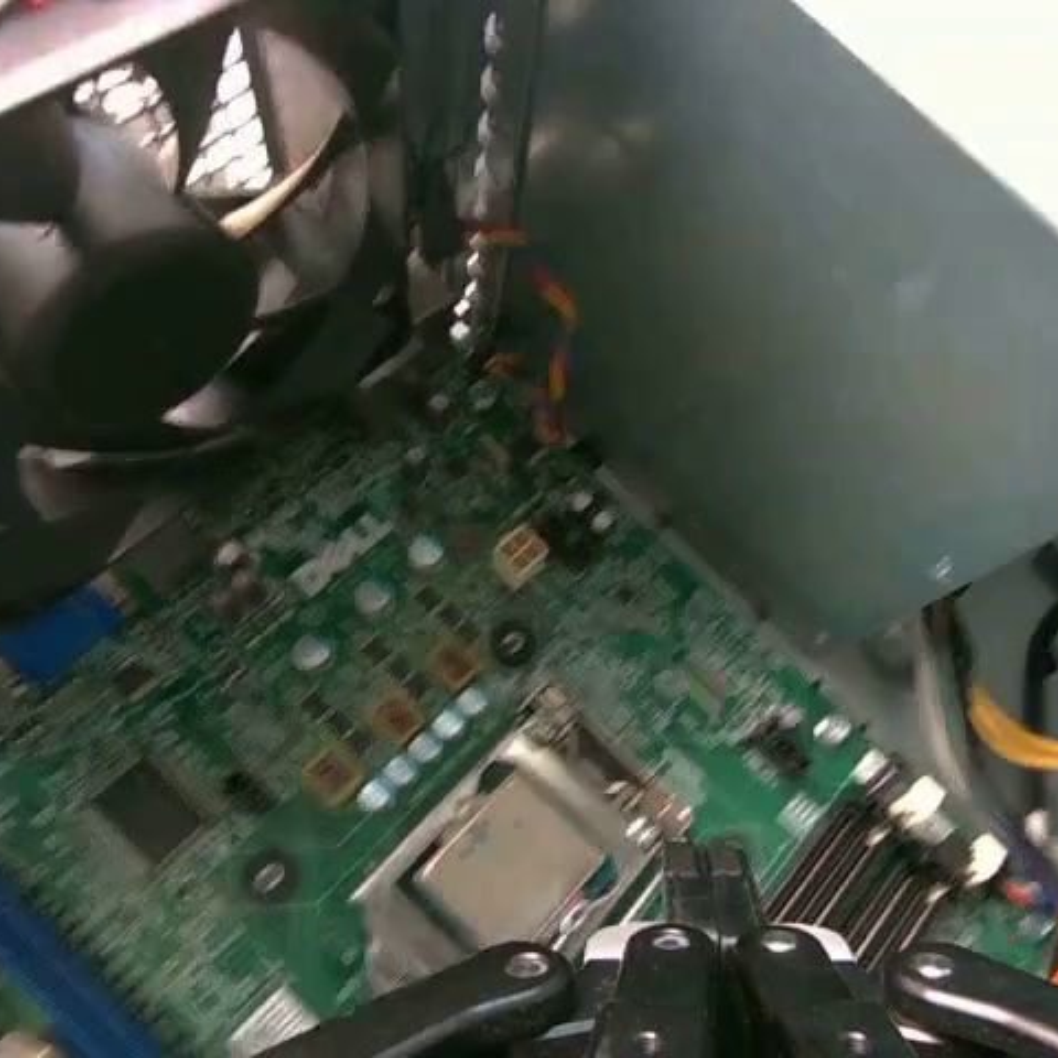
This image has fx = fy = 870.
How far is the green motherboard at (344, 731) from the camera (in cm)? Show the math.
Actual size: about 17.1 cm
Edges: (4, 867), (717, 584)
Apparent size = sqrt((717 - 4)^2 + (867 - 584)^2) = 767 px
Depth = focal length * actual size / apparent size = 870 * 17.1 / 767 = 19.4 cm
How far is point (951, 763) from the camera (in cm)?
23.0
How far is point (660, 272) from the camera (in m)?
0.175
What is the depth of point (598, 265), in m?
0.188
